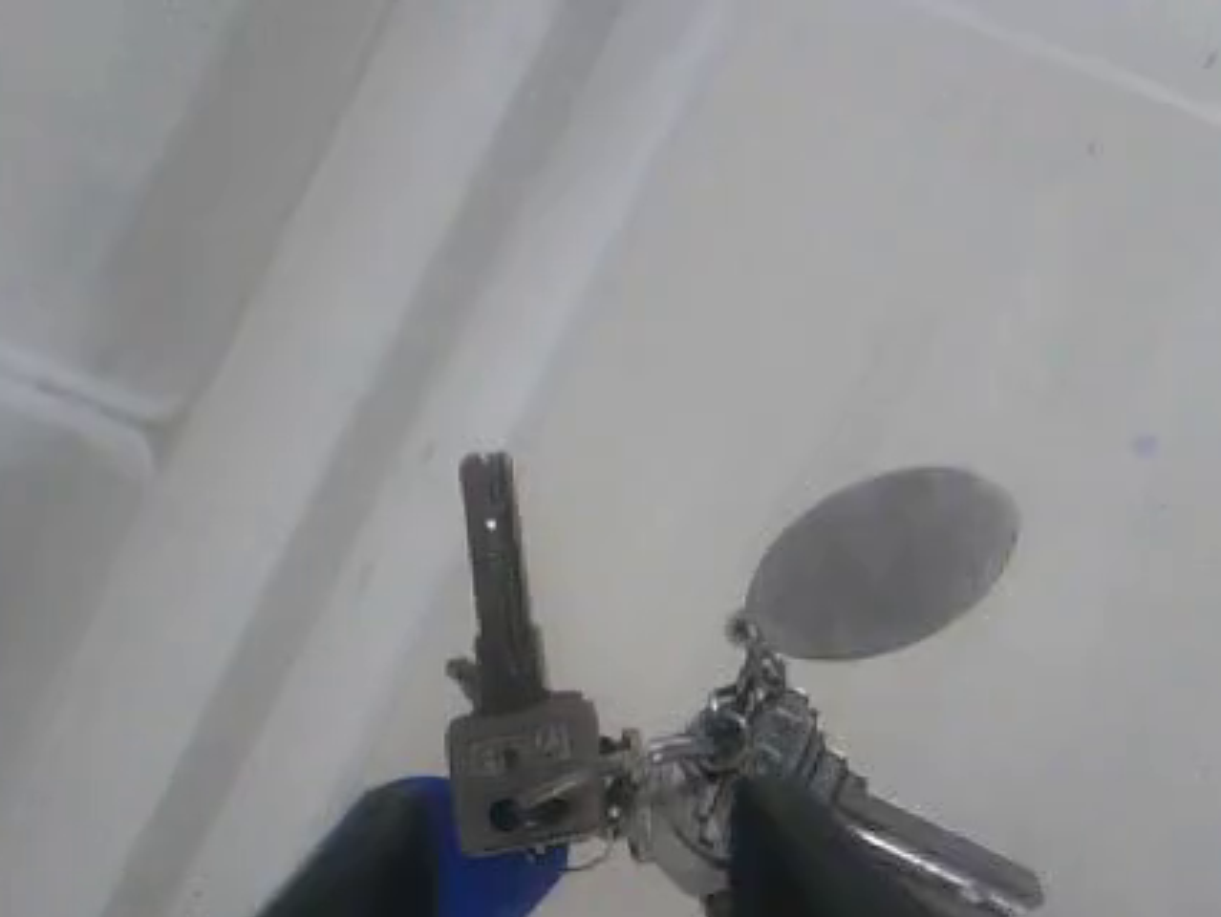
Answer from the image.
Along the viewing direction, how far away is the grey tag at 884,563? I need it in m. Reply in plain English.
Along the camera's viewing axis, the grey tag at 884,563 is 0.281 meters out.
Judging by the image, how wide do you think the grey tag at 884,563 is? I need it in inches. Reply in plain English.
The grey tag at 884,563 is roughly 1.3 inches across.
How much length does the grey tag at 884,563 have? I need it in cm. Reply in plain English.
The object referred to as the grey tag at 884,563 is roughly 5.6 centimeters long.
